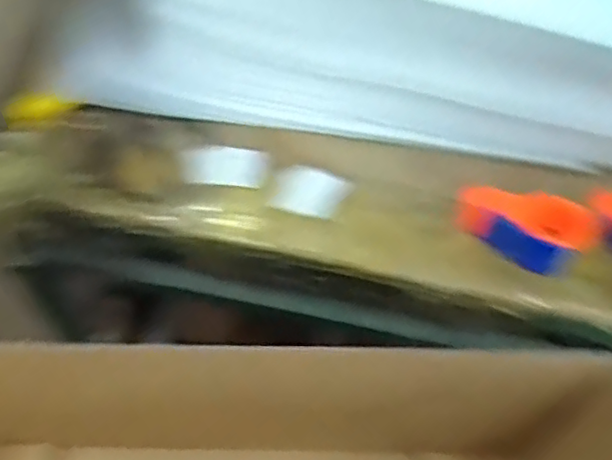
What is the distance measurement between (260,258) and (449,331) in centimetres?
30.1

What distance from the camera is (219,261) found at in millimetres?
980

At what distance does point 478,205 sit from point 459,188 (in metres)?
0.035

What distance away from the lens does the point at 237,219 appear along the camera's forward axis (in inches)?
35.30

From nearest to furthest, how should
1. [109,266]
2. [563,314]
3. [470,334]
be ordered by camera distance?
[563,314] → [470,334] → [109,266]

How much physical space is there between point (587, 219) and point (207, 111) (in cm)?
58.2

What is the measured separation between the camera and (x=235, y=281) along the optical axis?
3.354ft

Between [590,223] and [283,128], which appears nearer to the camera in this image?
[590,223]

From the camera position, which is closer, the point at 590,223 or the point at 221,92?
the point at 590,223

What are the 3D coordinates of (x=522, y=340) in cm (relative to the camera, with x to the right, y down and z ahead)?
(30.9, 15.7, 91.7)

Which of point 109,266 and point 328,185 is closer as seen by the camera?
point 328,185

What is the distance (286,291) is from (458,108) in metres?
0.396

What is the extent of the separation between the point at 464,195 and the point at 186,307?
555 mm

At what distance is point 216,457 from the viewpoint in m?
0.851

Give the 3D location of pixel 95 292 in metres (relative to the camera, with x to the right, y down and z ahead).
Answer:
(-0.464, 0.138, 1.422)

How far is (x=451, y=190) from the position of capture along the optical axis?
89.8 cm

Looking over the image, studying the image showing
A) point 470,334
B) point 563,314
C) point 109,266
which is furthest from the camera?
point 109,266

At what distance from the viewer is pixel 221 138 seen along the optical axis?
1.042m

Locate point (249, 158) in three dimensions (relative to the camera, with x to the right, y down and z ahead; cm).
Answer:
(-8.4, -10.5, 95.1)

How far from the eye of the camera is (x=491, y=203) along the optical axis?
876 millimetres

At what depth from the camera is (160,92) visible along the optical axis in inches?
39.83

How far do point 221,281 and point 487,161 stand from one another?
45.5 cm

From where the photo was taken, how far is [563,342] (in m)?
0.891
